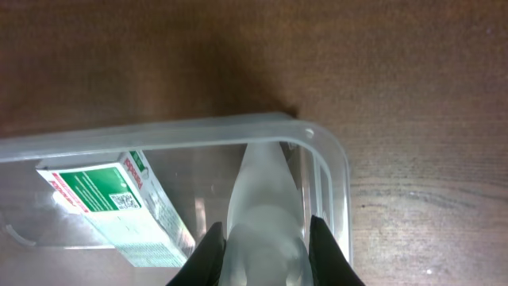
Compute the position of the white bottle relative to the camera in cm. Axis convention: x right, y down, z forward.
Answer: 0.9, 3.0, 8.3
